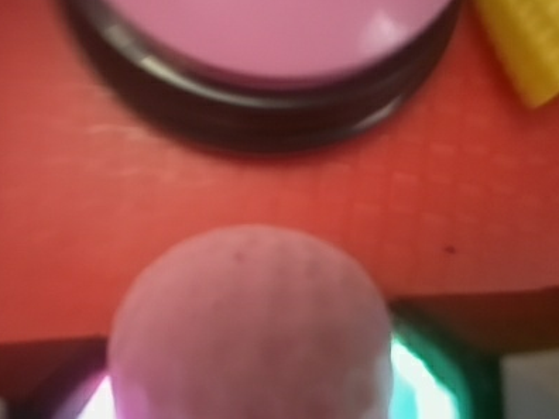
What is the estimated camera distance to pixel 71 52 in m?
0.105

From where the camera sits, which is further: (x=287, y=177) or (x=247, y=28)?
(x=287, y=177)

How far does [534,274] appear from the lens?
0.392 feet

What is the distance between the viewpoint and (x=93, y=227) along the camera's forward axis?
10.6 centimetres

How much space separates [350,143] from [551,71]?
4.6cm

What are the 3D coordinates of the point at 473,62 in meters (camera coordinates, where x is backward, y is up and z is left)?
(-0.117, 0.037, -0.049)

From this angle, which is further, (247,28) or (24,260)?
(24,260)

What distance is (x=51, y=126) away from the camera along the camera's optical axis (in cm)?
10.4

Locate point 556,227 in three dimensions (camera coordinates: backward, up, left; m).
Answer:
(-0.120, -0.005, -0.071)

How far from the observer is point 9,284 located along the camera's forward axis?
103 millimetres

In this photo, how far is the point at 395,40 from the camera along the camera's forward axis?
0.258 feet

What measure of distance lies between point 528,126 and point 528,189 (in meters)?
0.016

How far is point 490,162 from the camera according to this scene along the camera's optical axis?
11.8 centimetres

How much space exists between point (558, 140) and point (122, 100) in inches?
4.32

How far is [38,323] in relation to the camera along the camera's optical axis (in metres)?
0.104

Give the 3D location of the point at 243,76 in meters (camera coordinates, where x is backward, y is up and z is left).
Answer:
(-0.078, 0.022, 0.006)

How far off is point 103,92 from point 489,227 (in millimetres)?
99

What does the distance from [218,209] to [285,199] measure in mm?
16

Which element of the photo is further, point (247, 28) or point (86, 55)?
point (86, 55)

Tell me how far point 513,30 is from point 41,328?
12.9cm

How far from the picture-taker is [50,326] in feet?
0.342
